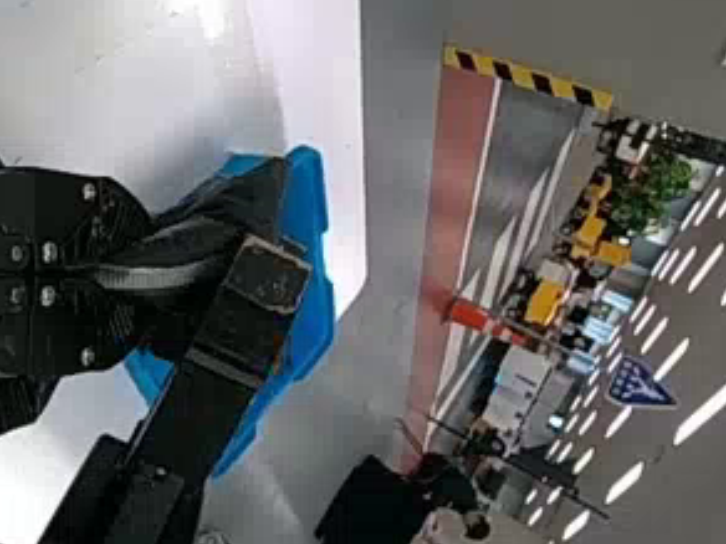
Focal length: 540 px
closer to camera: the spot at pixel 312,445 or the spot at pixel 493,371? the spot at pixel 312,445
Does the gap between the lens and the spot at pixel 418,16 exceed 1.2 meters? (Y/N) Y
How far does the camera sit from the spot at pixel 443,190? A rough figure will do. 3.6 meters
